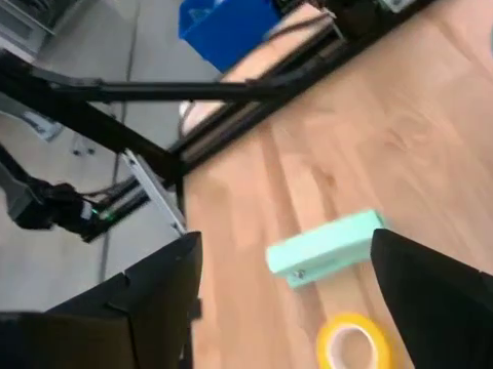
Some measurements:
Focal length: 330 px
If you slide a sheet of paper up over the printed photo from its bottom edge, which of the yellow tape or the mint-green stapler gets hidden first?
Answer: The yellow tape.
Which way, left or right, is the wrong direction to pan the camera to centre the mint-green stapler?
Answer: Left.
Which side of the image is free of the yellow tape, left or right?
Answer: Left.
